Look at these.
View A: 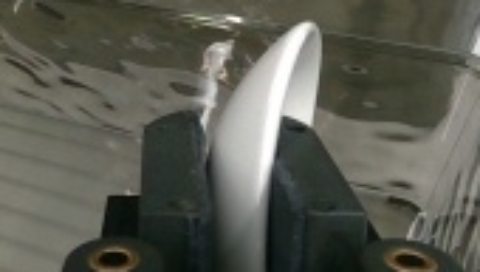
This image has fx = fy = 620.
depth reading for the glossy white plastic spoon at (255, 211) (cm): 8.5
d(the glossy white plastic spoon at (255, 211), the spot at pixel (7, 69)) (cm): 15.0
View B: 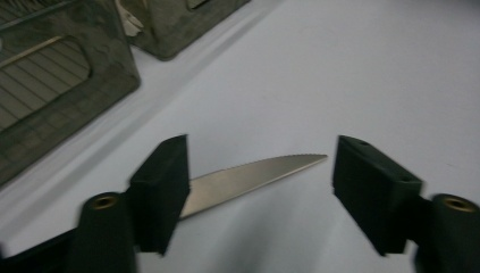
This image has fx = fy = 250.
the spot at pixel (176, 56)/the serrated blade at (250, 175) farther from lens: spot at pixel (176, 56)
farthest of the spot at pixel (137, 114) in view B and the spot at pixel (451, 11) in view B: spot at pixel (451, 11) in view B
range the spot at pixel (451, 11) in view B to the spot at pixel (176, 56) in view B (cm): 33.4
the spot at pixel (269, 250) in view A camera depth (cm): 8.5
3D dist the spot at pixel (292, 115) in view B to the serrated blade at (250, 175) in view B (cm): 6.3
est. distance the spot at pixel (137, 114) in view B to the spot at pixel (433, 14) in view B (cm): 35.3
